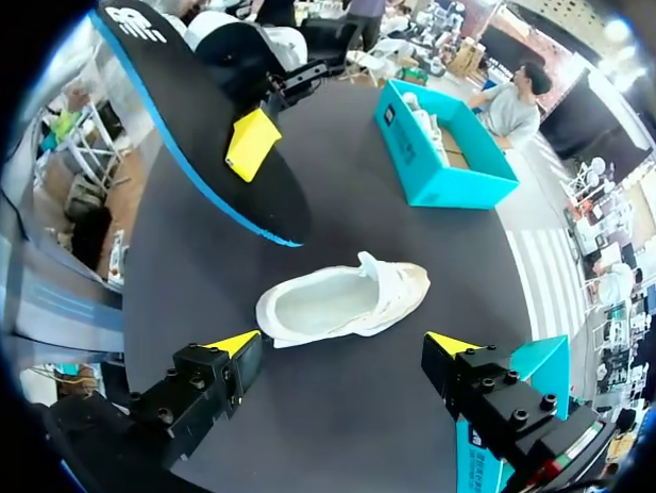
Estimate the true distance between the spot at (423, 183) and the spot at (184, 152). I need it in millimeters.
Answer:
438 millimetres.
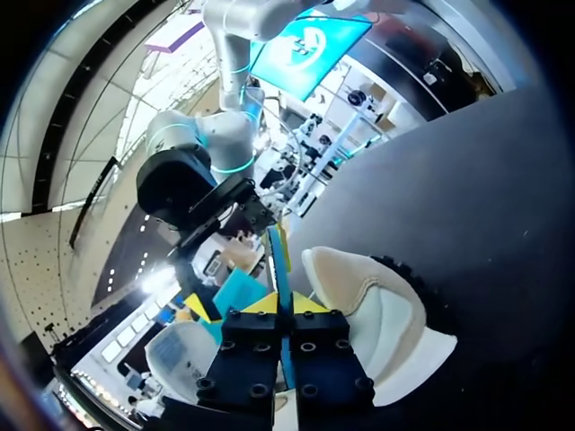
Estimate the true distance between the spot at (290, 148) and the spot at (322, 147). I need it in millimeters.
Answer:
812 millimetres.
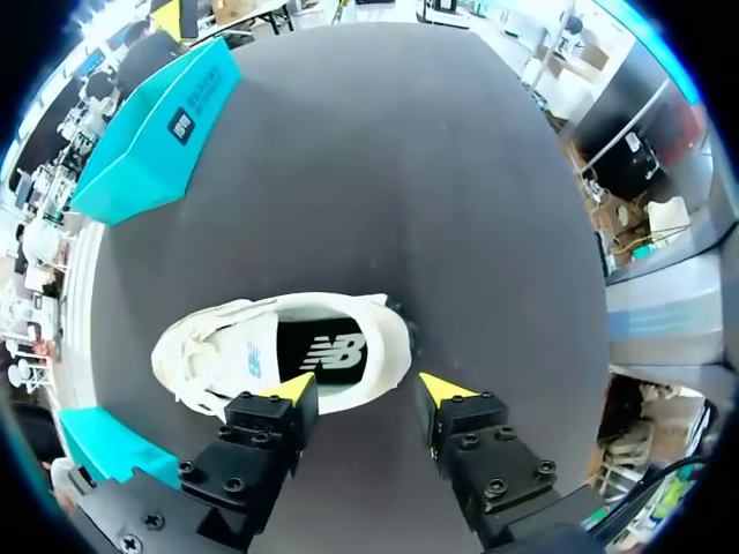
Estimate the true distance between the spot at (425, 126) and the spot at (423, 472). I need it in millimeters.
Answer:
448 millimetres.
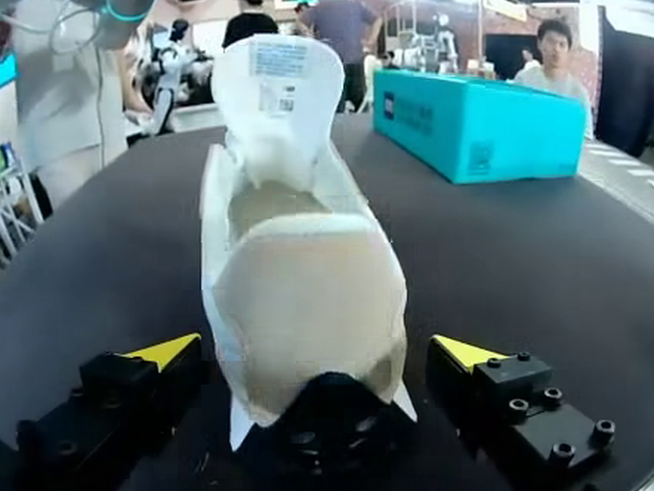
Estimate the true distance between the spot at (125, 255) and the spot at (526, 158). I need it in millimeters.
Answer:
552 millimetres.
